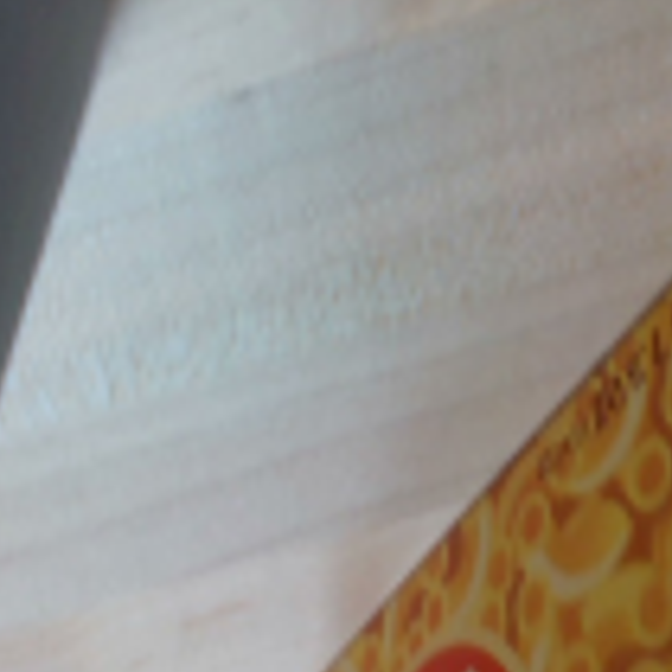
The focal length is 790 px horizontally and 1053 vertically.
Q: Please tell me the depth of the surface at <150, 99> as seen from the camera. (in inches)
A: 4.6 in
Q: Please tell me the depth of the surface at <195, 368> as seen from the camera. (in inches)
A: 5.4 in
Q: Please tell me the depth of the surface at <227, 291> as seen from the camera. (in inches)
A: 5.2 in
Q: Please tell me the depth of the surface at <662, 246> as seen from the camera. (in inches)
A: 5.1 in
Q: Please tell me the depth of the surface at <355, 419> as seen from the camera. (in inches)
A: 5.7 in
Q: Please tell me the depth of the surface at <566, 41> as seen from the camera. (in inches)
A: 4.5 in
